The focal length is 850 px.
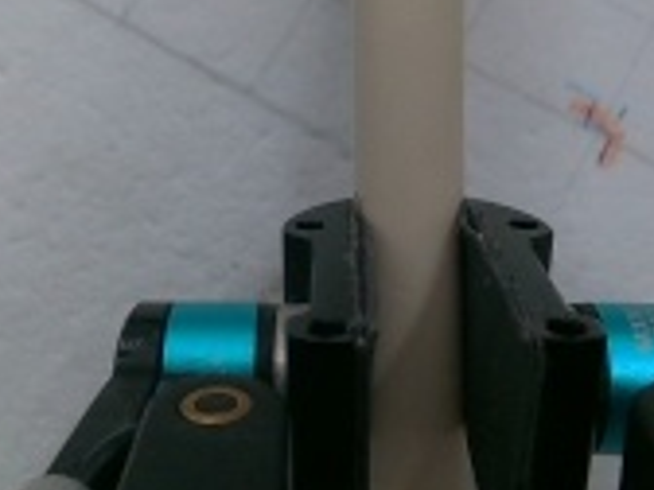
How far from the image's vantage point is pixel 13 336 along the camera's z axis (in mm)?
123

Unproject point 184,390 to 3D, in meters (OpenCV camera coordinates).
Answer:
(-0.012, 0.012, 0.072)

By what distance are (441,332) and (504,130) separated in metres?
0.04

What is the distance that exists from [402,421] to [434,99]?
36 millimetres

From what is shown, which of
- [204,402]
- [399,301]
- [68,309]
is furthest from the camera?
[68,309]

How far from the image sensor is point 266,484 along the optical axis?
61 mm

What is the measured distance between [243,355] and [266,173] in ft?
0.16

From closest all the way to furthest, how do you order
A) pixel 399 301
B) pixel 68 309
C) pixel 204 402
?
pixel 204 402, pixel 399 301, pixel 68 309

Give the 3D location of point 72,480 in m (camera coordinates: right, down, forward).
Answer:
(-0.021, 0.019, 0.069)

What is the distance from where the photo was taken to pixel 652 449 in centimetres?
6.7

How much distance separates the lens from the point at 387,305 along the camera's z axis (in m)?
0.10

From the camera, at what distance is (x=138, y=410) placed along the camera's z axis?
0.08m

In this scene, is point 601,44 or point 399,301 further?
point 601,44

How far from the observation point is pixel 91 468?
0.232 ft

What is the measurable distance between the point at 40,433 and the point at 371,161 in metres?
0.06

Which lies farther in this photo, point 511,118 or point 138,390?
point 511,118

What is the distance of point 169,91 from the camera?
0.13 metres

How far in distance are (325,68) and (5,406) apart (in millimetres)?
68

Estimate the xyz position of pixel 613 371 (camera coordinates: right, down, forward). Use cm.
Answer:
(2.6, 1.2, 7.8)

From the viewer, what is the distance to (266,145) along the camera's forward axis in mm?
126

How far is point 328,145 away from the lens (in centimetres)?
12.6

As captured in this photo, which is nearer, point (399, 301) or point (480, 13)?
point (399, 301)
